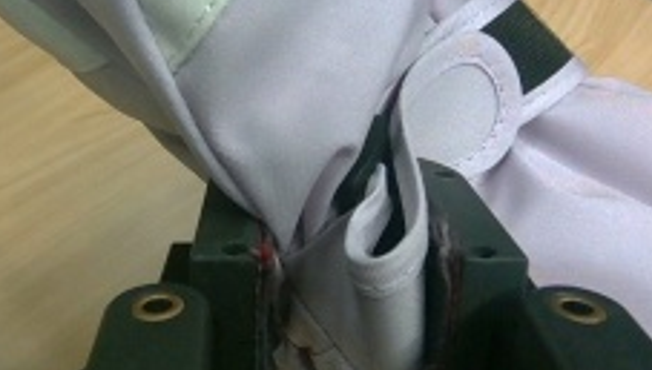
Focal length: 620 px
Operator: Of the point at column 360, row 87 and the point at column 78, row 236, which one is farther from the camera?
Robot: The point at column 78, row 236.
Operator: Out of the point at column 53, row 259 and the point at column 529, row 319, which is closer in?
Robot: The point at column 529, row 319.
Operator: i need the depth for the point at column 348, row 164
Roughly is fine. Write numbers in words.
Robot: Ninety millimetres.
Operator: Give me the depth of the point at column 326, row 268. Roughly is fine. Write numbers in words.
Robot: Ninety millimetres.
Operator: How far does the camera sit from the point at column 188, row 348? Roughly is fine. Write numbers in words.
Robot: Sixty-three millimetres.
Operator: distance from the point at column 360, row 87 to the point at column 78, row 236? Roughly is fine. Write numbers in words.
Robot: Two hundred thirteen millimetres.
